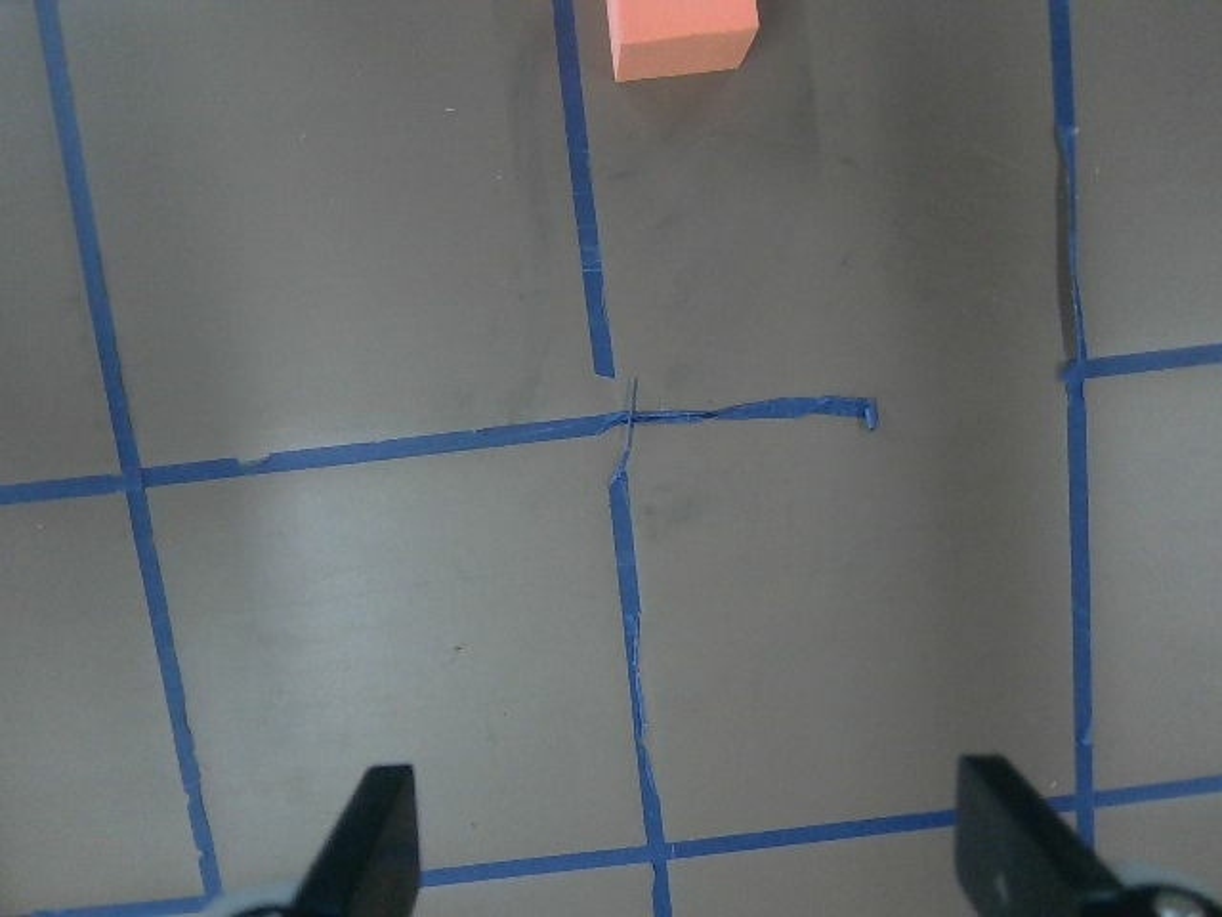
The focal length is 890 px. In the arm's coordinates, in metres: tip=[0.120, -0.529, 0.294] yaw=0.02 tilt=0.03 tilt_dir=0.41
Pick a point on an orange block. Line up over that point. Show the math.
Orange block: pixel (659, 37)
Where the gripper would land: (629, 521)
Error right in the image ≈ 0.015 m
Error up in the image ≈ 0.215 m
Image right, in the arm's axes = (cos(yaw), sin(yaw)) = (cos(0.02), sin(0.02)) = (1.000, 0.020)
Image up, in the arm's axes = (-sin(yaw), cos(yaw)) = (-0.020, 1.000)
Move = error right × image right + error up × image up = 0.015 × (1.000, 0.020) + 0.215 × (-0.020, 1.000) = (0.011, 0.215) m
Target = tip + move = (0.120, -0.529) + (0.011, 0.215) = (0.131, -0.314) m
Distance to move = √(0.011² + 0.215²) = 0.215 m
Lined up already (within 0.02 m)? 0.215 ≥ 0.02, so no
